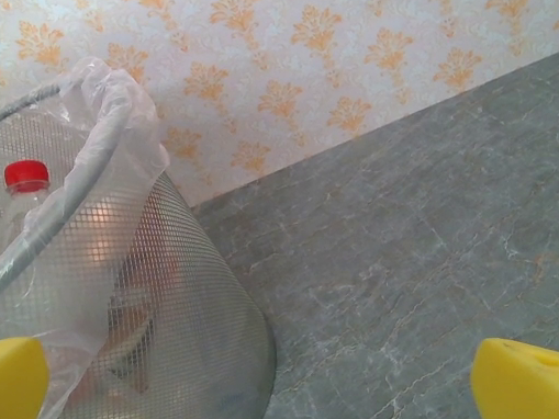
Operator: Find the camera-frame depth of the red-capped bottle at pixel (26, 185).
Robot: 13.2 inches
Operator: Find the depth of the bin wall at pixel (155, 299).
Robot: 10.1 inches
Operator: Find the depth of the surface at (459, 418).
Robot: 12.7 inches
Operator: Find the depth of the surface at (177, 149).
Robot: 22.5 inches
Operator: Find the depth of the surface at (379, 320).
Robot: 15.7 inches
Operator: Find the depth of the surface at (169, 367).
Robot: 10.8 inches
